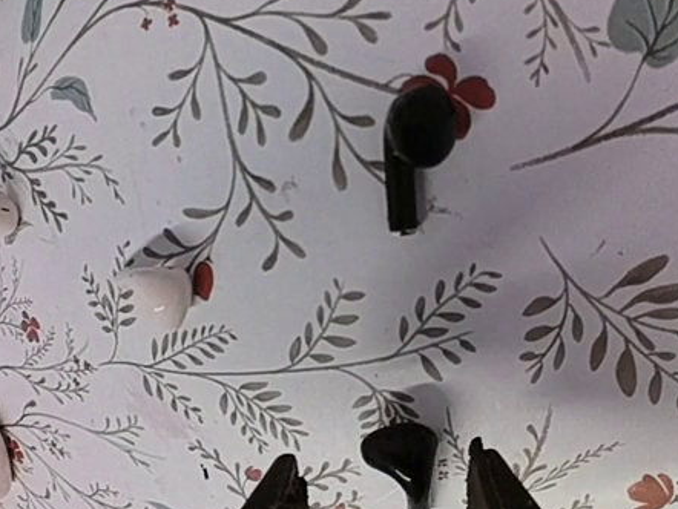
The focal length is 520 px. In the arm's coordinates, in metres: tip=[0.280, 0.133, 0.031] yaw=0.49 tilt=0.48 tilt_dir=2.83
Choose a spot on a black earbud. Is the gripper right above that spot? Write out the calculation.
Black earbud: at (419, 126)
Where the gripper would land: (419, 421)
Gap right in the picture: about 0.004 m
Gap up in the picture: about 0.067 m
Picture right, in the arm's axes = (cos(yaw), sin(yaw)) = (cos(0.49), sin(0.49)) = (0.882, 0.471)
Picture up, in the arm's axes = (-sin(yaw), cos(yaw)) = (-0.471, 0.882)
Move = gap right * picture right + gap up * picture up = 0.004 * (0.882, 0.471) + 0.067 * (-0.471, 0.882) = (-0.028, 0.061) m
New position = tip + move = (0.280, 0.133) + (-0.028, 0.061) = (0.252, 0.194) m
Distance to move = sqrt((-0.028)^2 + 0.061^2) = 0.067 m
Lined up (within 0.02 m)? 0.067 >= 0.02, so no
